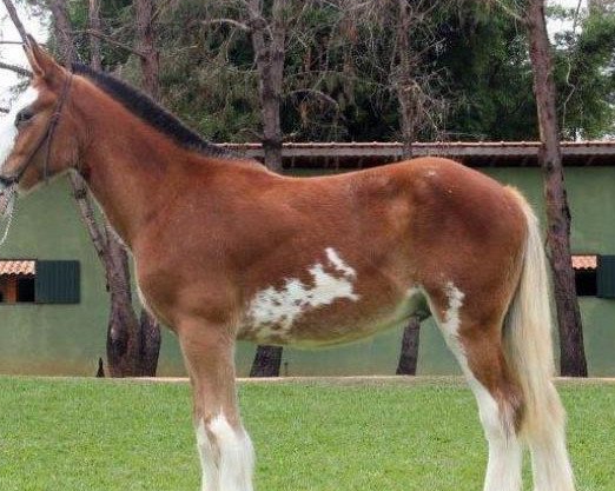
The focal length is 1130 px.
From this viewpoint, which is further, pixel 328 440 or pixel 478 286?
pixel 328 440

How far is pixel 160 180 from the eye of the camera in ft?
16.8

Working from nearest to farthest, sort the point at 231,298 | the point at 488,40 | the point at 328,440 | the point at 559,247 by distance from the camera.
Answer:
the point at 231,298 → the point at 328,440 → the point at 559,247 → the point at 488,40

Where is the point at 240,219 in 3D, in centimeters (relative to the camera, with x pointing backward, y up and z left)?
(-496, 11, 29)

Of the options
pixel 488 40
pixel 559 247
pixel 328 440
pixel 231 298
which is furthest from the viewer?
pixel 488 40

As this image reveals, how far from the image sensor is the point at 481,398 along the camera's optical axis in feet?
16.2

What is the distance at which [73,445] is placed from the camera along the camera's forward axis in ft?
29.7

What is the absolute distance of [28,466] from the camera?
8056 mm

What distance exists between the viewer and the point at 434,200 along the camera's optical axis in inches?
196

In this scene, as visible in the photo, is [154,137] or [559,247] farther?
[559,247]

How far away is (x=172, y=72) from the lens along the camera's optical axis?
20.4 metres

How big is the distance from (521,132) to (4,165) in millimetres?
20013

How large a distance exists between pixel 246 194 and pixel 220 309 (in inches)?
22.0

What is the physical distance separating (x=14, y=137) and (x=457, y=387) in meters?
9.22

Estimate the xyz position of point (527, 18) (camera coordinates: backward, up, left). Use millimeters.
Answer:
(-16023, 3225, -3117)

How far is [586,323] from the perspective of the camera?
59.5 feet

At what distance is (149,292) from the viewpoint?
16.2ft

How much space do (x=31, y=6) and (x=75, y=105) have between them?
22.2m

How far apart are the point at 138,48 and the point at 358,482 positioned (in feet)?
36.8

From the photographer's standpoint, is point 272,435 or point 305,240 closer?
point 305,240

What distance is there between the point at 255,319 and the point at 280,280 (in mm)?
206

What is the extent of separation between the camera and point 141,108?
5252 mm

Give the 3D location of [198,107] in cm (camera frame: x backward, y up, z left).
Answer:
(-2047, 251, 198)
